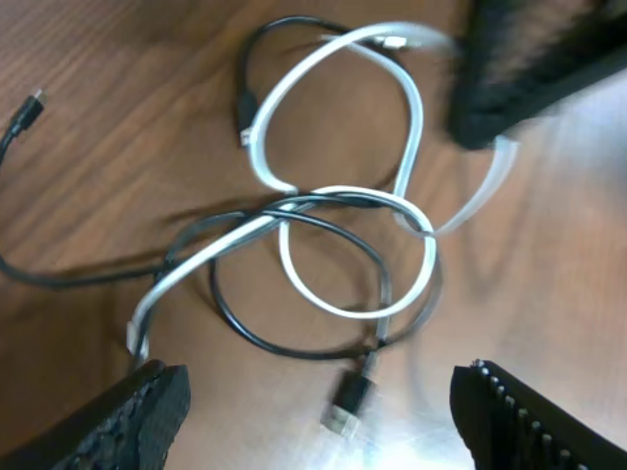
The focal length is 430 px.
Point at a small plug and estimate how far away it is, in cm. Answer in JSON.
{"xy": [28, 112], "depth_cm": 25.6}
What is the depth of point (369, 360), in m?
0.251
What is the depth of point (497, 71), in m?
0.130
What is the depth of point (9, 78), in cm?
26.1
